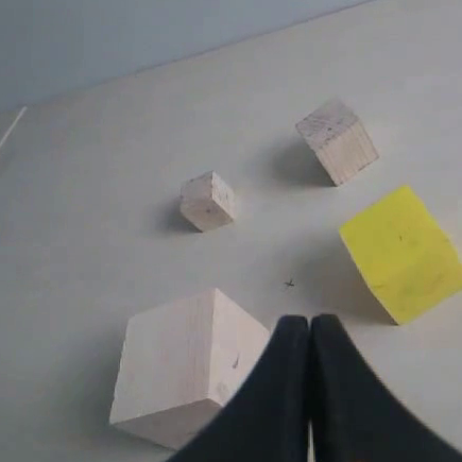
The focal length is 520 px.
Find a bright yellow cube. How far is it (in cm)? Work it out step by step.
Location: (403, 253)
Edge pixels: (372, 205), (435, 304)
Apparent span = √((435 − 372)² + (304 − 205)²) = 117 px
Real span ≈ 8.3 cm
Depth = focal length × real span ÷ apparent span = 520 × 8.3 ÷ 117 = 36.9 cm
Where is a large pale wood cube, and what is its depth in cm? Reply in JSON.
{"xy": [192, 348], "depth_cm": 35.0}
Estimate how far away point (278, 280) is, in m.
0.460
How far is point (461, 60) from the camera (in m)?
0.513
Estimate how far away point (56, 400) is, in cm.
50.5
